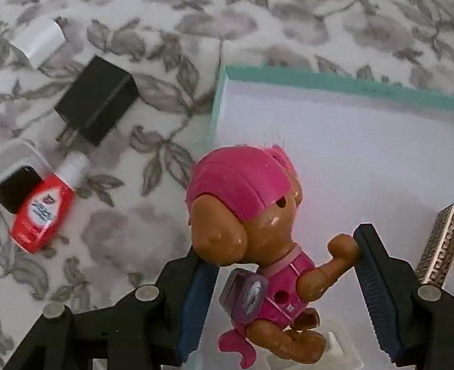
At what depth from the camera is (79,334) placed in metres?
0.075

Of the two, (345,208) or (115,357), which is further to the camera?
(345,208)

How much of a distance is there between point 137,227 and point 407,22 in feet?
1.059

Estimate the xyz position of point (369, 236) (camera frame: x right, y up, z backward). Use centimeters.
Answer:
(4.6, -1.8, -9.9)

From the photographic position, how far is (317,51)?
0.821ft

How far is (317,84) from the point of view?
21.2cm

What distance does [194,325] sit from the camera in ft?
0.274

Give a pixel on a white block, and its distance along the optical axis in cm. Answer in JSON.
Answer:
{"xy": [328, 364], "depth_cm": 13.7}

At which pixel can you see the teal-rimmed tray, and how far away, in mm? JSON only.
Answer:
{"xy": [354, 89], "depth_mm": 210}

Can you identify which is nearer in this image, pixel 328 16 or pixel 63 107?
pixel 63 107

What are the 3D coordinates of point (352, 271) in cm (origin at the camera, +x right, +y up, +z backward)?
(7.4, -5.4, -18.1)

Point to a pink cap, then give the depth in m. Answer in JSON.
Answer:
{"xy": [240, 179], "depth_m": 0.096}

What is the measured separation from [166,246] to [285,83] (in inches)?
5.26

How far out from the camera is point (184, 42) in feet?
0.796

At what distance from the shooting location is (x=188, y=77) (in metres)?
0.239

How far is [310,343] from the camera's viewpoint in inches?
4.07

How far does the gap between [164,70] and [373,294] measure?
218mm

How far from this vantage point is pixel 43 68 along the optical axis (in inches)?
9.65

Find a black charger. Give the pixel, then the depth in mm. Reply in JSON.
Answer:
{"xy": [96, 100], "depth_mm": 200}

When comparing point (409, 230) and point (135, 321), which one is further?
point (409, 230)

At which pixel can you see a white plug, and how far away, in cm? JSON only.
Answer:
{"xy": [38, 42], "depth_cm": 23.0}

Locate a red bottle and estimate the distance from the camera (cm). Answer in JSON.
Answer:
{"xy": [46, 201], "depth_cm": 18.3}

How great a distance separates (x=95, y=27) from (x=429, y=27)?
0.349 metres
